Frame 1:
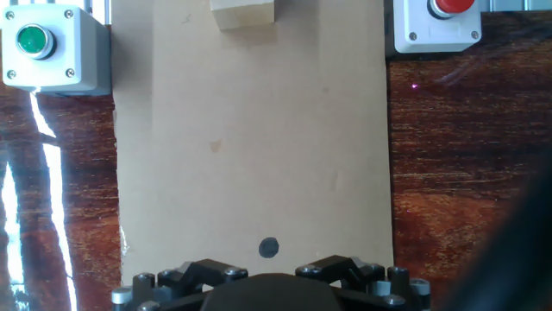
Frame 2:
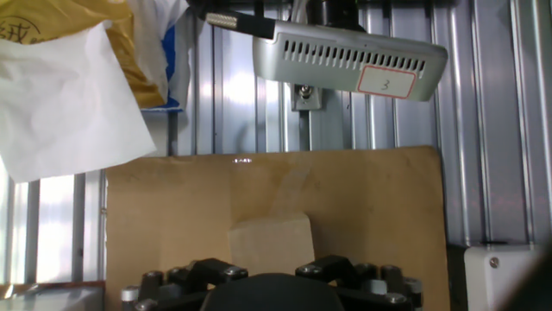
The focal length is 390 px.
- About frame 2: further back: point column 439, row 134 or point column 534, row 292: point column 439, row 134
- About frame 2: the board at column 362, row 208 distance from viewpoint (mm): 337
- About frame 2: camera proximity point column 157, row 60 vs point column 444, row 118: point column 157, row 60
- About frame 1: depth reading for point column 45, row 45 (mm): 336
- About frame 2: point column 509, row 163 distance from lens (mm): 351
